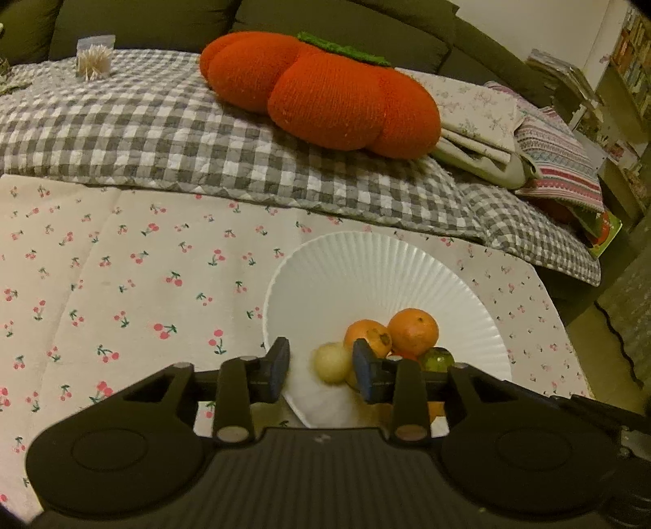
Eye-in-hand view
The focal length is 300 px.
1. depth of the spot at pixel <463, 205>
Depth: 0.424 m.
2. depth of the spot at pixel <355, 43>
Depth: 0.615 m.
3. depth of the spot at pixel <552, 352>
Depth: 0.315 m.
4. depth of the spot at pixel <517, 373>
Depth: 0.275 m.
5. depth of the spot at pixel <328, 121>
Depth: 0.288 m.
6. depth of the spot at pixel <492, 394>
Depth: 0.077 m.
